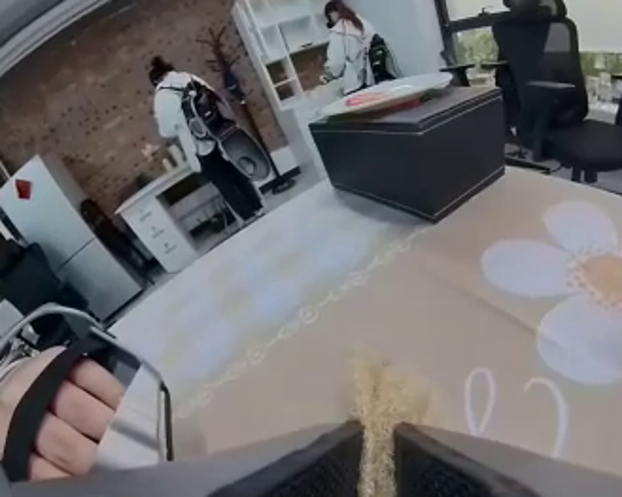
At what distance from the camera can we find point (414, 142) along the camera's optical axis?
21.5cm

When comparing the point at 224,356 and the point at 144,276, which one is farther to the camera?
the point at 144,276

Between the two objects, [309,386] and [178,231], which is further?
[178,231]

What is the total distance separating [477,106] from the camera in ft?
0.721

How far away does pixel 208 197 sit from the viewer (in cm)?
279.0

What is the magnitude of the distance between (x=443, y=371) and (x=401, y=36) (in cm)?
323.4

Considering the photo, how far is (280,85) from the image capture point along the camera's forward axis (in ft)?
9.053

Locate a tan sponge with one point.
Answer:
[375,431]

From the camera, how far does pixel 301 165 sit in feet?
10.152

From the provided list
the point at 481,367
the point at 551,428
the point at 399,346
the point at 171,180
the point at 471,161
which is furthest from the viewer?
the point at 171,180

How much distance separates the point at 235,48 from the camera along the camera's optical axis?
2.605m

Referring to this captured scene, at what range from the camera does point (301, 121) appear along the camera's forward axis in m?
2.711

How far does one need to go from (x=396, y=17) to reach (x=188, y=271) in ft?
10.267

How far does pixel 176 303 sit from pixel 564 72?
1843 mm

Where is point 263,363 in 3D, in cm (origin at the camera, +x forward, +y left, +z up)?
(20.6, 3.7, -8.4)

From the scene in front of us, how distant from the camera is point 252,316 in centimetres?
25.7

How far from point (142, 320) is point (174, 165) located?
2849 mm

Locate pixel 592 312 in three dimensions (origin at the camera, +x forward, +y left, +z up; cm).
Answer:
(11.5, -16.5, -3.5)
